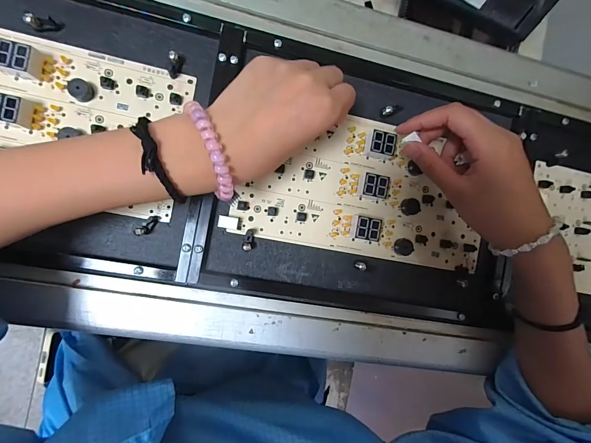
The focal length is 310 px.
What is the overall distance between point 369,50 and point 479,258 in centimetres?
23.9

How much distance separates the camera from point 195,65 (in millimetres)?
276

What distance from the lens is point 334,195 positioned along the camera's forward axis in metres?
0.299

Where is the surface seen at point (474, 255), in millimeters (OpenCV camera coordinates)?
(187, 36, 323)

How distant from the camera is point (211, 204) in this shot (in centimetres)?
27.1

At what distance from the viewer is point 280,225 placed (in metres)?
0.291

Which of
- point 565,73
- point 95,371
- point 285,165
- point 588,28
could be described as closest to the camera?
point 285,165

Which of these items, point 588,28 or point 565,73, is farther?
point 588,28

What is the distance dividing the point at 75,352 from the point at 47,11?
0.388 m

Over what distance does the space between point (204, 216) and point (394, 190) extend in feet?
0.607

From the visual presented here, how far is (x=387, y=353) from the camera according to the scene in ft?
0.974

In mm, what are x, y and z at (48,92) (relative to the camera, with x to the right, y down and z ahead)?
(-205, -107, 257)

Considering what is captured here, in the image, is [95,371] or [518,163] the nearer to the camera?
[518,163]

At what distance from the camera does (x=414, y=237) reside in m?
0.314

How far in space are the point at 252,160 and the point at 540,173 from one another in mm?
325

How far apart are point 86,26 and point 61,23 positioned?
0.018m

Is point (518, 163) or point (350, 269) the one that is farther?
point (350, 269)

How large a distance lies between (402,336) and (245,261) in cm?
16.9

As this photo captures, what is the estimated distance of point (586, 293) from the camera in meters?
0.362

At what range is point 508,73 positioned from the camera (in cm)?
31.9

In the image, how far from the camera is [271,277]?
11.42 inches

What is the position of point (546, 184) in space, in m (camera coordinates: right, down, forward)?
(0.271, -0.040, 0.334)

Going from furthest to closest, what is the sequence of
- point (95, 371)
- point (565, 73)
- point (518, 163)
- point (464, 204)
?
point (95, 371) > point (565, 73) > point (464, 204) > point (518, 163)
